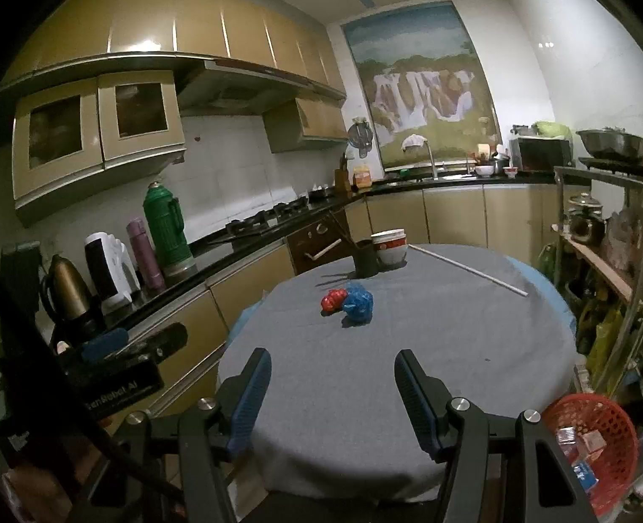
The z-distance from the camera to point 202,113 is 4.1 feet.
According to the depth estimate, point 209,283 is 2.5 feet from the camera.
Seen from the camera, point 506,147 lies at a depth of 5.0 feet.
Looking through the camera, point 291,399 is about 1.3 feet away.
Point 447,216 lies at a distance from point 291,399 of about 5.2 feet.
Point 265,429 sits 1.1 feet from the camera.
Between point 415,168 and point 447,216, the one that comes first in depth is point 447,216.
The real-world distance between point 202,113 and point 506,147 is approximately 7.2 feet.
